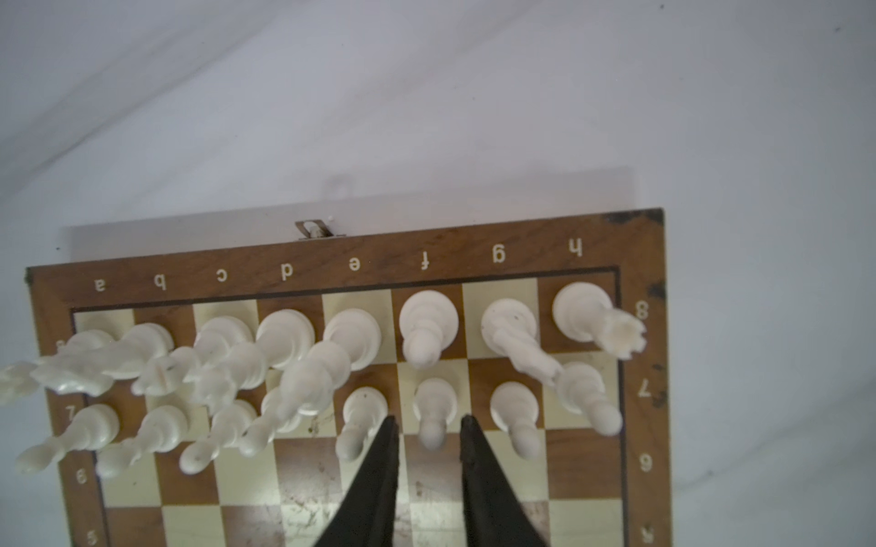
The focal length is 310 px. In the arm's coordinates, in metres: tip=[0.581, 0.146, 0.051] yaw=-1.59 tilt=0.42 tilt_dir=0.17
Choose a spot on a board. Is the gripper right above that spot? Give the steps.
Board: pixel (360, 265)
Going straight down, the gripper lands at: (426, 412)
Offset right in the picture: about -0.023 m
Offset up in the picture: about 0.048 m
Picture right, in the arm's axes = (cos(yaw), sin(yaw)) = (cos(-1.59), sin(-1.59)) = (-0.019, -1.000)
Picture up, in the arm's axes = (-sin(yaw), cos(yaw)) = (1.000, -0.019)
Move = offset right * picture right + offset up * picture up = -0.023 * (-0.019, -1.000) + 0.048 * (1.000, -0.019) = (0.048, 0.022) m
Target = tip + move = (0.581, 0.146) + (0.048, 0.022) = (0.629, 0.168) m
Distance to move = sqrt(0.048^2 + 0.022^2) = 0.053 m
Lined up (within 0.02 m)? 0.053 >= 0.02, so no
